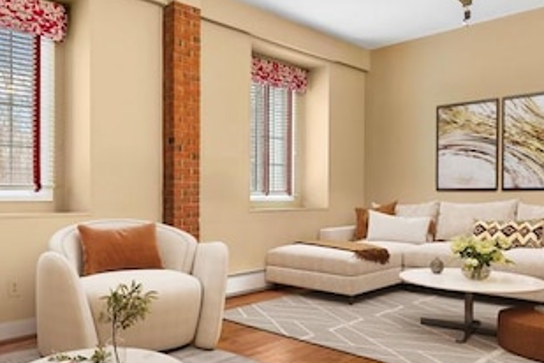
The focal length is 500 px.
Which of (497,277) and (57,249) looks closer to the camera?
(57,249)

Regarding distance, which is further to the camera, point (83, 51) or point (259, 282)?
point (259, 282)

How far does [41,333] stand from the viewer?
285cm

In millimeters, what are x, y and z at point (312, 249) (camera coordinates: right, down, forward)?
(368, 685, 5112)

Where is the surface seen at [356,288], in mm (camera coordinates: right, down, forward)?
(739, 987, 4753)

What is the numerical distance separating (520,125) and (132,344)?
4853 mm

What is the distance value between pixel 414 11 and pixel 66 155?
390 cm

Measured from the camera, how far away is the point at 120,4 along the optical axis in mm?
4082

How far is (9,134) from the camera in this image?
12.1 ft

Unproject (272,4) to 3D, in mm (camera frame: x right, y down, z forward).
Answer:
(-40, -1809, 5279)

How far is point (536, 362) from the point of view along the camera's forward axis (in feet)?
10.8

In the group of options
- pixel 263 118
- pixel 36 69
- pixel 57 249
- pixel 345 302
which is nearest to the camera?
pixel 57 249

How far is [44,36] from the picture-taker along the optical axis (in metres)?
3.87

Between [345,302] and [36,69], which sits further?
[345,302]

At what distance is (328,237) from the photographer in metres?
5.97

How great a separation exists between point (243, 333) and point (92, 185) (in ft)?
5.41

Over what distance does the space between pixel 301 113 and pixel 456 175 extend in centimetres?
197

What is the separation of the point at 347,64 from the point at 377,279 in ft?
9.82

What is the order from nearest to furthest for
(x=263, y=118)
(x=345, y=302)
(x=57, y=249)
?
(x=57, y=249) < (x=345, y=302) < (x=263, y=118)

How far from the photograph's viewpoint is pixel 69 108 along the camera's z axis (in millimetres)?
4036

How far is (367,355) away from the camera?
3.28 m

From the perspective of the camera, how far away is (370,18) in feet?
19.1

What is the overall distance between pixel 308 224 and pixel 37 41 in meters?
3.64
